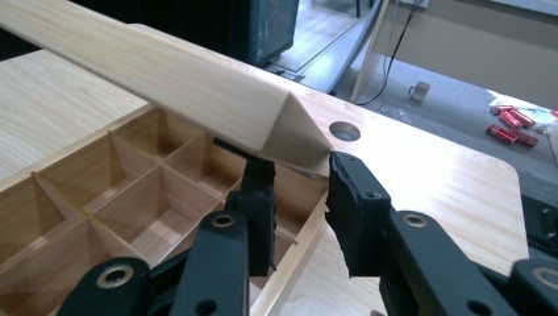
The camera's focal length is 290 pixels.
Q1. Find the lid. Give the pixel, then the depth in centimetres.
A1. 217,88, 6.8 cm

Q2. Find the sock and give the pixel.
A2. I'd need a view that shows the sock, and this one doesn't.

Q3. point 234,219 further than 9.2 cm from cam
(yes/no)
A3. No.

